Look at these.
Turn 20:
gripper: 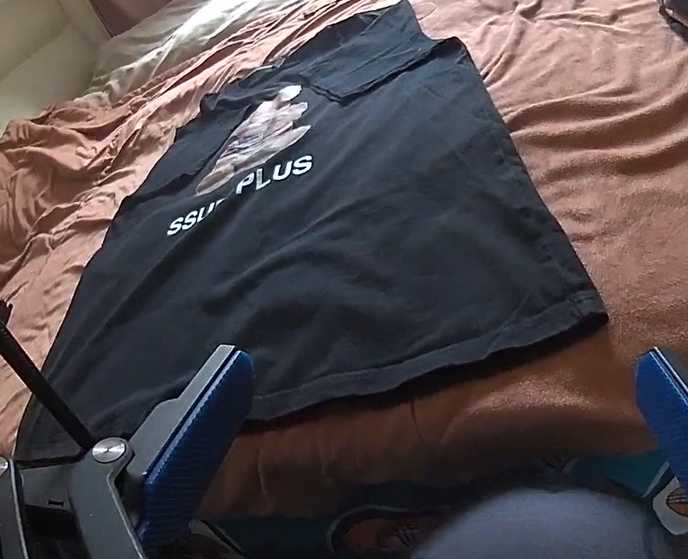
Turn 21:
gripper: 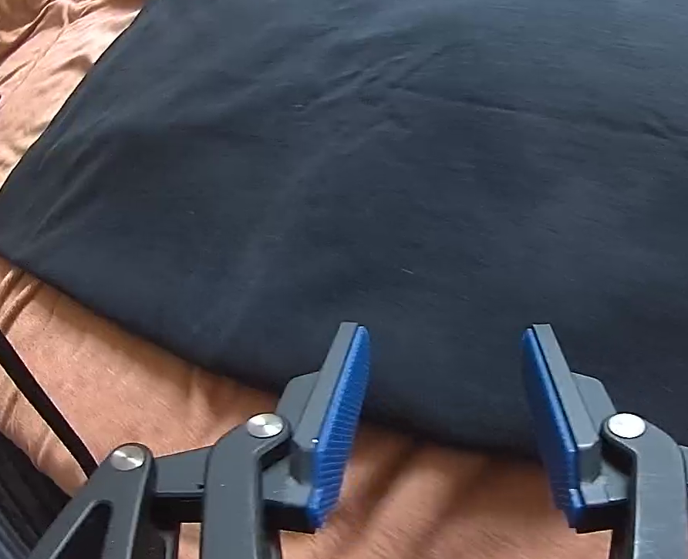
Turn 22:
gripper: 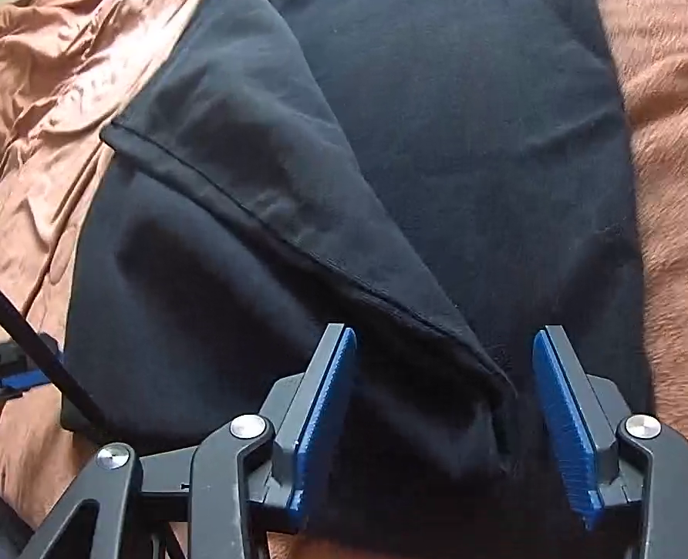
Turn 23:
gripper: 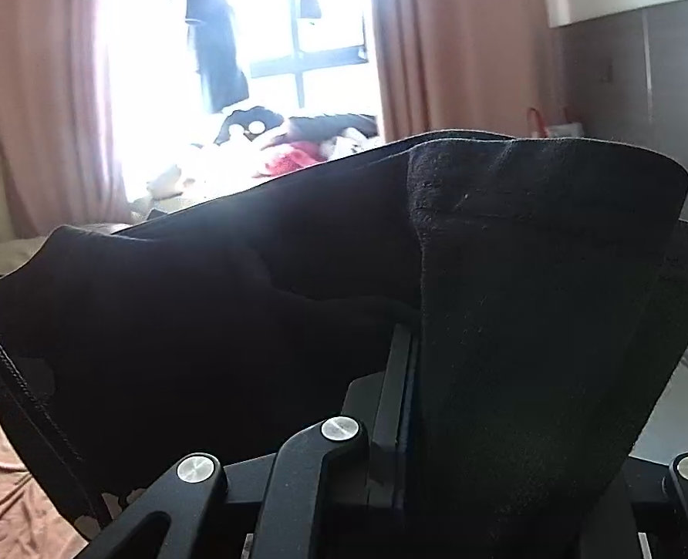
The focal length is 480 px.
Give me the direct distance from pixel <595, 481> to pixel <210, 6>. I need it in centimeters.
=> roughly 191.2 cm
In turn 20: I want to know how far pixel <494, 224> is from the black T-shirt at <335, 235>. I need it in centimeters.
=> Just about 11.9 cm.
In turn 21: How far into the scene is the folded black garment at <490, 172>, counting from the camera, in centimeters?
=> It's about 18.5 cm away.
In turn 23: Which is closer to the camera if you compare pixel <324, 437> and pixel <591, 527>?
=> Should be pixel <591, 527>.
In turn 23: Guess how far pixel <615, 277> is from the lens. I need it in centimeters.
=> Somewhere near 6.3 cm.
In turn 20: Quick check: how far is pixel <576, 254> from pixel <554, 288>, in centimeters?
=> Around 2.5 cm.
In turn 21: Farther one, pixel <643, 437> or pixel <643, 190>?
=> That would be pixel <643, 190>.
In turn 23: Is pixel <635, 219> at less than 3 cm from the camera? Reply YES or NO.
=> NO.
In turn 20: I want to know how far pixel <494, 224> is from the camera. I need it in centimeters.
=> I'd estimate 27.9 cm.
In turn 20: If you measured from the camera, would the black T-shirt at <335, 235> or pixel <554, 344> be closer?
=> Pixel <554, 344> is closest.
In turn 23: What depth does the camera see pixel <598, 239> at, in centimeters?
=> I'd estimate 6.4 cm.
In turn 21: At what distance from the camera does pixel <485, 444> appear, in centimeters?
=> The camera is 15.1 cm from pixel <485, 444>.
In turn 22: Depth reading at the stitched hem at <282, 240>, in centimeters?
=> Maybe 16.7 cm.
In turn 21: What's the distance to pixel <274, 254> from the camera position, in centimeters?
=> I'd say 21.6 cm.
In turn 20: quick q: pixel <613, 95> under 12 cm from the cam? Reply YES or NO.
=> NO.
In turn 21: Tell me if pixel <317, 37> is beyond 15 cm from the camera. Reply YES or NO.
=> YES.
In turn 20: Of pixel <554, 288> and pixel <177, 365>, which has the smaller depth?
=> That's pixel <554, 288>.
